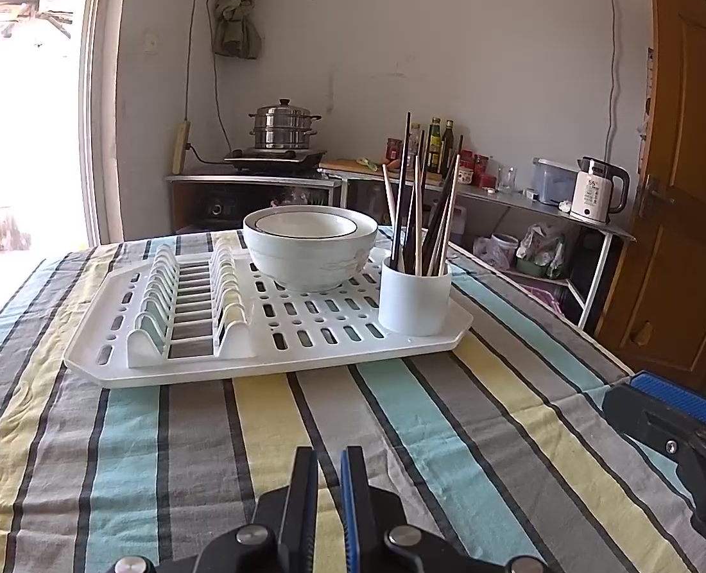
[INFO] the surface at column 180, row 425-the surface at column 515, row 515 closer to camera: the surface at column 515, row 515
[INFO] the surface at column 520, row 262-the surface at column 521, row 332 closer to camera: the surface at column 521, row 332
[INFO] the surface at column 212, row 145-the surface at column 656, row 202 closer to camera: the surface at column 656, row 202
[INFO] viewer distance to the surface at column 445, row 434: 26.5 centimetres
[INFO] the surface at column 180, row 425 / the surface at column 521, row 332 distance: 37.3 centimetres
